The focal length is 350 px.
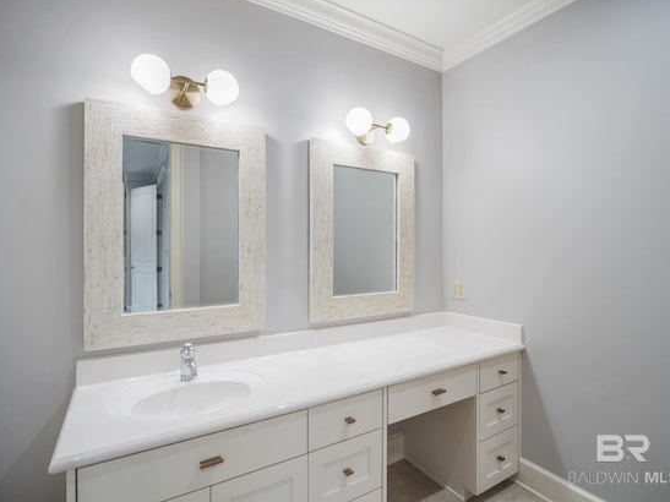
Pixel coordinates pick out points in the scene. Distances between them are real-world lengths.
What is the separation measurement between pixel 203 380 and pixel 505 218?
164 centimetres

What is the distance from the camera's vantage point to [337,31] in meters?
1.78

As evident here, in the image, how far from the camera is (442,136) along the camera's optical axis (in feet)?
7.22

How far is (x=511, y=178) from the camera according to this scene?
1841 millimetres

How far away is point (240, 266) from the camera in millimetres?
1500

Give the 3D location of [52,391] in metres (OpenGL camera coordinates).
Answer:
(-0.98, -0.49, -1.18)

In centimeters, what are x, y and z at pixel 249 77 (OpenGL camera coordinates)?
(-38, 76, -155)

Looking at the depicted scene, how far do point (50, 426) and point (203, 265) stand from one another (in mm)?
746

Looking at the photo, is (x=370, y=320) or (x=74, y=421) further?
(x=370, y=320)

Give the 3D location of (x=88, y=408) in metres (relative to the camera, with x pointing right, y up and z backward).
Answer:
(-0.76, -0.49, -1.06)

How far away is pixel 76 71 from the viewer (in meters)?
1.22

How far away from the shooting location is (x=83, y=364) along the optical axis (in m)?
1.21

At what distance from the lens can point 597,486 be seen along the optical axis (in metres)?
1.53

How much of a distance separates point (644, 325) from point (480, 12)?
62.6 inches

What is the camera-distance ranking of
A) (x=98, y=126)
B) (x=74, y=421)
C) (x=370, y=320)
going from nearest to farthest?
1. (x=74, y=421)
2. (x=98, y=126)
3. (x=370, y=320)

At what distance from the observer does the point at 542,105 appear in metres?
1.71

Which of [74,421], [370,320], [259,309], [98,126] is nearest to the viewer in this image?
[74,421]

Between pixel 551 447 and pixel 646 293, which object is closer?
pixel 646 293

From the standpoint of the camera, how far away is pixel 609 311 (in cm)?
149

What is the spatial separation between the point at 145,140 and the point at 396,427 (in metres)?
1.96

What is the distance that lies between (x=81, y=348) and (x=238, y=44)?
1.37 metres

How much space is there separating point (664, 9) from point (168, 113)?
1.90 m

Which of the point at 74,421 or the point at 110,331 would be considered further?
the point at 110,331
